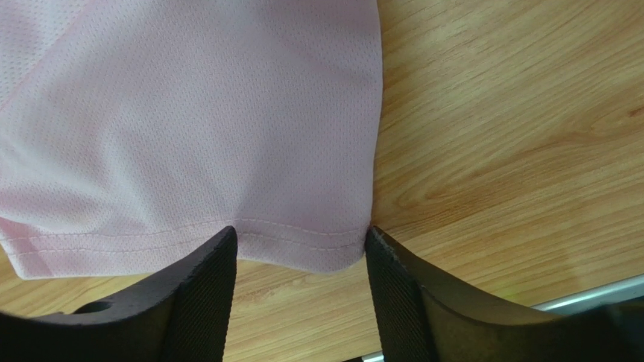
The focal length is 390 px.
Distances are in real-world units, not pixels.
> Please give distance of the spot at (553, 294) from the spot at (209, 132).
roughly 15.4 cm
> Quick sanity check: the spot at (97, 230) more than 30 cm out from the camera?
no
> Okay, the spot at (136, 339) versus the spot at (30, 171): which one's closer to the camera?
the spot at (136, 339)
